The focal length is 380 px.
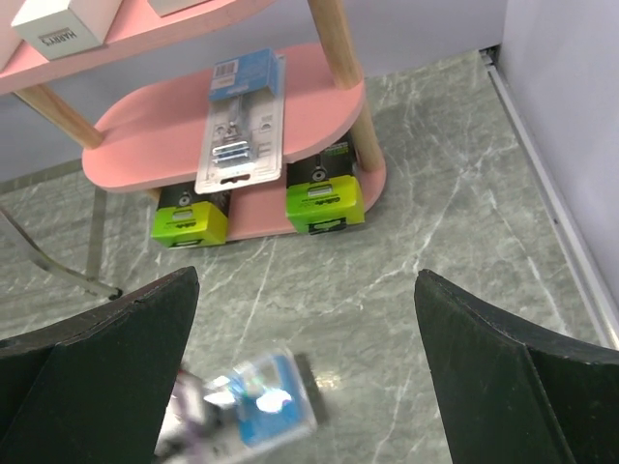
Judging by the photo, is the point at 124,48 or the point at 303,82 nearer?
the point at 124,48

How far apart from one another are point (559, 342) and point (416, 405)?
413mm

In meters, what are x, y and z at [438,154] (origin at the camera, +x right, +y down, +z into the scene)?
(0.188, -0.117, 0.585)

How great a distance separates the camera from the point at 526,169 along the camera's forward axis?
20.94 inches

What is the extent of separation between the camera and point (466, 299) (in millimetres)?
106

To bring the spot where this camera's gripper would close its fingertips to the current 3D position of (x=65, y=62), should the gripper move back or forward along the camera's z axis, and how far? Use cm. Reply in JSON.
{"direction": "forward", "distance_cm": 15.8}

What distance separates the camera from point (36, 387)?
0.07 metres

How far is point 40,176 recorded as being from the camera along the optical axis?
2.785 feet

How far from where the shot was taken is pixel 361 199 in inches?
20.45

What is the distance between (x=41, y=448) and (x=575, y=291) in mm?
520

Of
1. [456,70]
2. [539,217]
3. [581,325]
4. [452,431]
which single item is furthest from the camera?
[456,70]

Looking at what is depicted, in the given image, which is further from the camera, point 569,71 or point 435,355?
point 569,71

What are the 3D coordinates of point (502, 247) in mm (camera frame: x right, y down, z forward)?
(242, 23, 493)

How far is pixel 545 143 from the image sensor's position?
1.806 ft

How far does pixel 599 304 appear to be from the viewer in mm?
434

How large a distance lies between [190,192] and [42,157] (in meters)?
0.45

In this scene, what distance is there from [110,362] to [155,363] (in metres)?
0.02

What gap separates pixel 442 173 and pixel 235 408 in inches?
16.82

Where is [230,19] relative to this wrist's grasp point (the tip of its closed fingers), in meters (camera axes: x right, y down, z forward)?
(-0.058, -0.173, 0.128)

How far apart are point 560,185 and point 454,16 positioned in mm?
318

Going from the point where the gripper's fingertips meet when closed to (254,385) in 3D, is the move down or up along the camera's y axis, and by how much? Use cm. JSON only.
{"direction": "down", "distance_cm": 16.9}

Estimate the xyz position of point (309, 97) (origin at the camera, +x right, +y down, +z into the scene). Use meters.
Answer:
(-0.008, -0.154, 0.440)

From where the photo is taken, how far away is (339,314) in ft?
1.70

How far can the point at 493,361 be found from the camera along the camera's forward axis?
8.1 cm

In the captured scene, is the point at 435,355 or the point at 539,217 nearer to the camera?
the point at 435,355

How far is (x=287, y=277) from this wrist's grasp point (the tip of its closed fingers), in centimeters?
42.1

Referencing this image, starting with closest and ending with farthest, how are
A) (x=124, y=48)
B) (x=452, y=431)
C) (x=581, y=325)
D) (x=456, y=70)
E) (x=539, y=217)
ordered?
(x=452, y=431)
(x=124, y=48)
(x=581, y=325)
(x=539, y=217)
(x=456, y=70)
